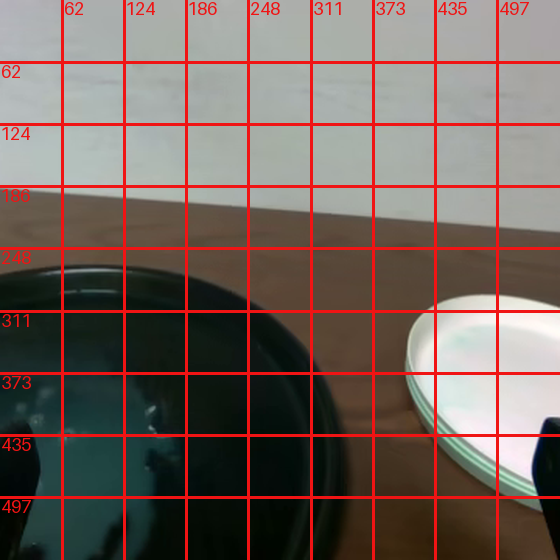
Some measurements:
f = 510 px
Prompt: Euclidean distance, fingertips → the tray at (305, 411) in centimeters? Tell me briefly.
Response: 23.7 centimeters.

